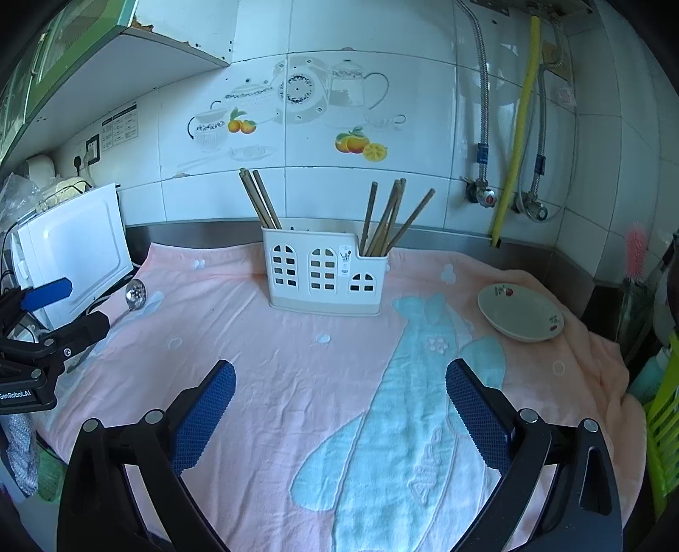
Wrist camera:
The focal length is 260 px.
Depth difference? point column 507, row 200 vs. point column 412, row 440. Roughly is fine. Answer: 199mm
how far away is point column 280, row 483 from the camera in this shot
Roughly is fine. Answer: 194mm
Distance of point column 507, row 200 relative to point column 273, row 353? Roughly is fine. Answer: 527mm
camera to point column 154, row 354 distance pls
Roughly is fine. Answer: 318mm
